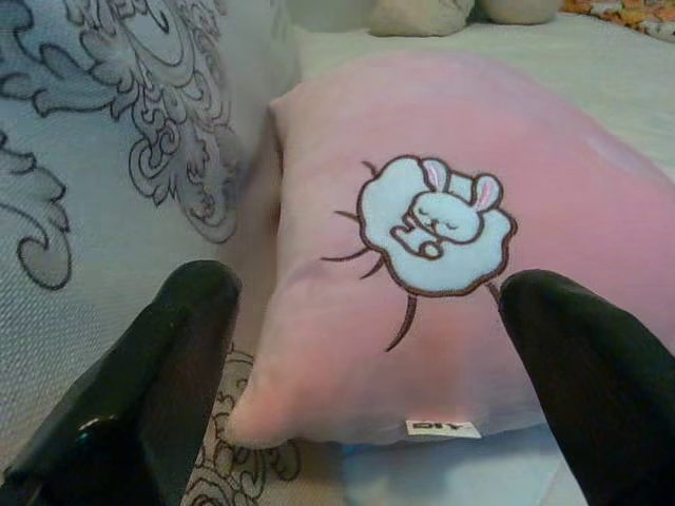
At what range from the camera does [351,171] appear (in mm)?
240

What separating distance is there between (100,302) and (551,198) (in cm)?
20.6

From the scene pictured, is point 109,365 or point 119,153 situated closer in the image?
point 109,365

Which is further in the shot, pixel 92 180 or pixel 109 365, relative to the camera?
pixel 92 180

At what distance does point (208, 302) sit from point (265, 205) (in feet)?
0.917

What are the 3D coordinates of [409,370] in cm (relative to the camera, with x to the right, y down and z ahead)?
(3.0, 5.1, 18.7)

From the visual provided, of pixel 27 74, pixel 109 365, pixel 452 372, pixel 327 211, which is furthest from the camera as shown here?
pixel 327 211

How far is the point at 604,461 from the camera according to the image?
0.068m

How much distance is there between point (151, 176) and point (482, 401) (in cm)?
18.9

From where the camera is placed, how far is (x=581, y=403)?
0.240ft

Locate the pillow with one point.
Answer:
(443, 349)

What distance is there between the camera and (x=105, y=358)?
6.5 cm

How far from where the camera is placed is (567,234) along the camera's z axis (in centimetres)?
20.2

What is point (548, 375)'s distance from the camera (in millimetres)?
83

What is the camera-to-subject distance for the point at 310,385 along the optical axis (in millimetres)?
188

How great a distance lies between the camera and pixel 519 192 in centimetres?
21.6

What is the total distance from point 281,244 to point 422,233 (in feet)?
0.262

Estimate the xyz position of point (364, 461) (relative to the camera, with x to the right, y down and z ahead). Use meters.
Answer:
(0.013, 0.114, 0.236)
